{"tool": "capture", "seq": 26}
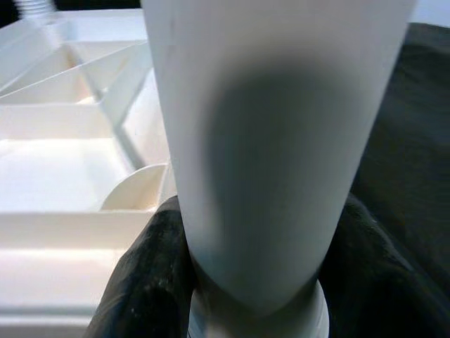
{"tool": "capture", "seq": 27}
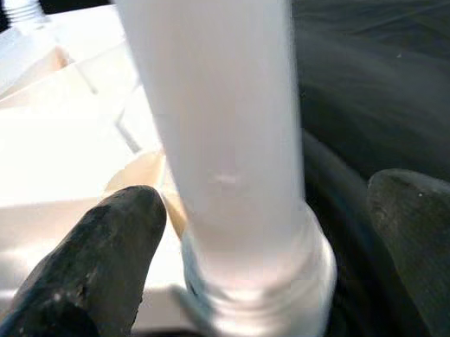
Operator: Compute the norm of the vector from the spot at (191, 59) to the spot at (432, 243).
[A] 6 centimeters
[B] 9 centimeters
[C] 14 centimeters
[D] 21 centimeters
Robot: [A] 6 centimeters
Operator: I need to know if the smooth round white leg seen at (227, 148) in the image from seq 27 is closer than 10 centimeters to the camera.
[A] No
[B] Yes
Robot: [B] Yes
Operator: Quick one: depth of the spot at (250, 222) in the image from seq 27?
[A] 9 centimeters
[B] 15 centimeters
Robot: [A] 9 centimeters
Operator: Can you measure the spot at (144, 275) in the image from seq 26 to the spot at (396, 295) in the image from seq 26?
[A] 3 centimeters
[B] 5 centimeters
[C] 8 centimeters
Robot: [B] 5 centimeters
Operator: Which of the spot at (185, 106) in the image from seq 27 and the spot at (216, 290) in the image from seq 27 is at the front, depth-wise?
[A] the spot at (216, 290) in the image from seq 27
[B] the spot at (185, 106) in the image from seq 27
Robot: [B] the spot at (185, 106) in the image from seq 27
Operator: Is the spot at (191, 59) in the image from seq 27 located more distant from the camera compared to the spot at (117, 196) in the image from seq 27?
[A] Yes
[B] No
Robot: [B] No
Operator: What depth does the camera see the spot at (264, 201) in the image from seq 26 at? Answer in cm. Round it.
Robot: 5 centimeters
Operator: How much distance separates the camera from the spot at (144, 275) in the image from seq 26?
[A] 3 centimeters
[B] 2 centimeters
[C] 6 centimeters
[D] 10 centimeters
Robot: [C] 6 centimeters
